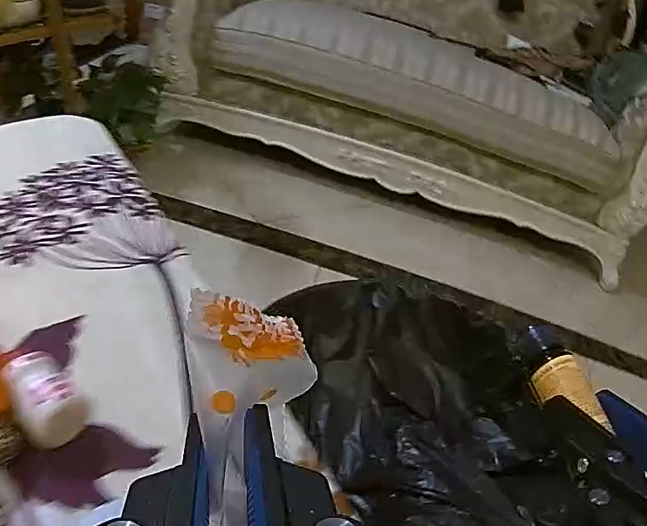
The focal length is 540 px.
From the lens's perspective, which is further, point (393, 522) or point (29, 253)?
point (393, 522)

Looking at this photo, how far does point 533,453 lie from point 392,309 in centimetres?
16.4

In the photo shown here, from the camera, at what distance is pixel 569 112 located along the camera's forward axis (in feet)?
4.57

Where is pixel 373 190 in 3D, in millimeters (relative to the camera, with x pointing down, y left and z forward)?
(-229, -162, 1691)

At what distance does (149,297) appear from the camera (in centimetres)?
24.8

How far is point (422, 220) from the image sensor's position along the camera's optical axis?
1629 millimetres

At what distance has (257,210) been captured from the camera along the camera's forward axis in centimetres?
146.8

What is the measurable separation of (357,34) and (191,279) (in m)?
1.35

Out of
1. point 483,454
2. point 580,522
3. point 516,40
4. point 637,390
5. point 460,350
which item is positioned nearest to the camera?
point 580,522

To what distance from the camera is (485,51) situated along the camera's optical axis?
159.3cm

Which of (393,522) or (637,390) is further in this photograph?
(637,390)

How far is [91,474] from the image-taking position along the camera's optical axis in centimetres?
17.0

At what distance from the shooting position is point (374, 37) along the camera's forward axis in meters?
1.43

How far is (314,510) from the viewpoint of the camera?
84mm

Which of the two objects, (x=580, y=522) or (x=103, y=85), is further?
(x=103, y=85)

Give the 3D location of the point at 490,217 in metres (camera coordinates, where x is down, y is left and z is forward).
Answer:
(-0.154, -0.561, 1.726)

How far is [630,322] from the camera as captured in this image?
1.52m

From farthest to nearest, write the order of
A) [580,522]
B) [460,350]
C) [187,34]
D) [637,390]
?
[187,34], [637,390], [460,350], [580,522]

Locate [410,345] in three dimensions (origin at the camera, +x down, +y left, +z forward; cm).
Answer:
(6.7, -7.2, 43.4)

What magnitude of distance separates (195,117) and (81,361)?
4.855ft

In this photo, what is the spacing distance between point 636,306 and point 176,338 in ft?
5.89

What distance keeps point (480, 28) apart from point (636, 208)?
2.814ft
